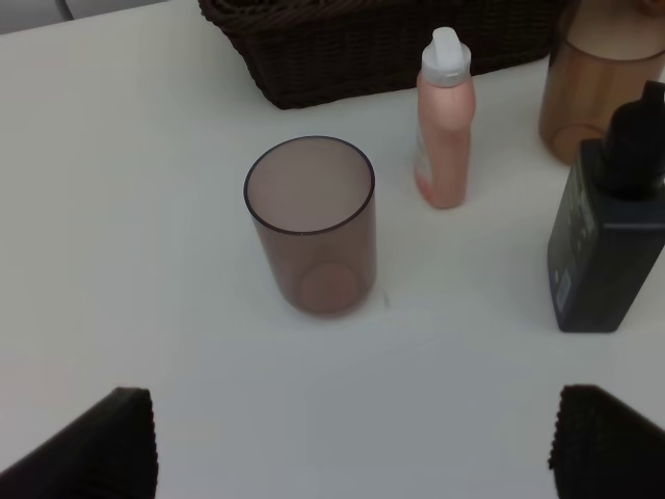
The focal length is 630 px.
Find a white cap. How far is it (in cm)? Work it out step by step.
Location: (446, 60)
Endpoints: (446, 27), (446, 86)
Span in pixels = 86 - 27 = 59 px
Real span ~ 3.2 cm
Depth = focal length * real span / span in pixels = 630 * 3.2 / 59 = 34.2 cm
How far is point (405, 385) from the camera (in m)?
0.382
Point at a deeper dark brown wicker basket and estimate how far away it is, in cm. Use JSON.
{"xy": [365, 52], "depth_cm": 48.0}
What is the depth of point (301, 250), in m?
0.335
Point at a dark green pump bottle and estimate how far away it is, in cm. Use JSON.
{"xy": [609, 239], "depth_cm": 30.7}
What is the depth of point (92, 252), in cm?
44.8
